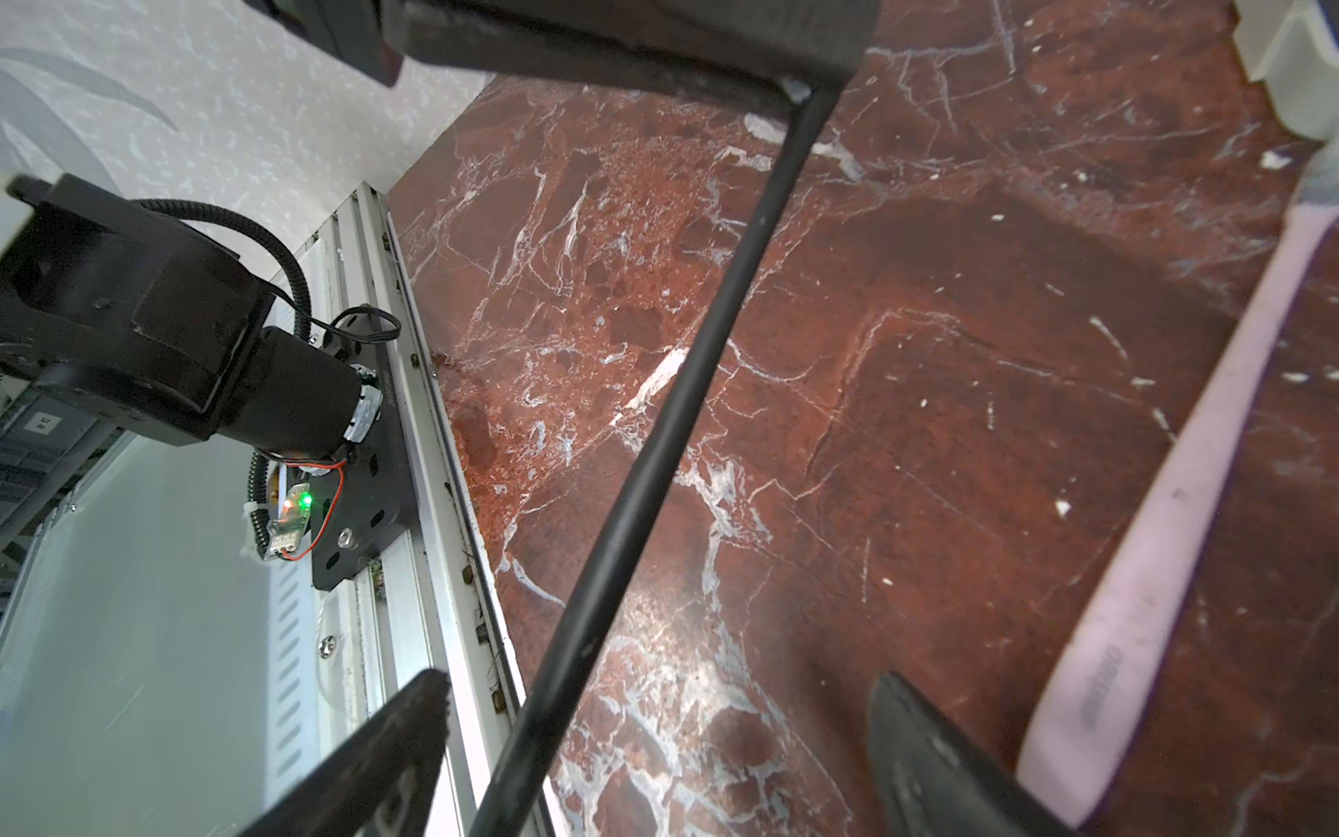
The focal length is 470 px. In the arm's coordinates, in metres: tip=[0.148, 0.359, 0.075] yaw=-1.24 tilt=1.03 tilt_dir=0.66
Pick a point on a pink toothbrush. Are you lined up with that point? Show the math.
Pink toothbrush: at (1090, 710)
Going straight down, the gripper lands at: (656, 690)
Offset right in the image ≈ 0.079 m
Offset up in the image ≈ -0.003 m
Image right, in the arm's axes = (cos(yaw), sin(yaw)) = (cos(-1.24), sin(-1.24)) = (0.325, -0.946)
Image up, in the arm's axes = (-sin(yaw), cos(yaw)) = (0.946, 0.325)
Move = offset right × image right + offset up × image up = 0.079 × (0.325, -0.946) + (-0.003) × (0.946, 0.325) = (0.023, -0.076) m
Goal = tip + move = (0.148, 0.359) + (0.023, -0.076) = (0.171, 0.283) m
Length of the move = √(0.023² + (-0.076)²) = 0.079 m
Lined up (within 0.02 m)? 0.079 ≥ 0.02, so no
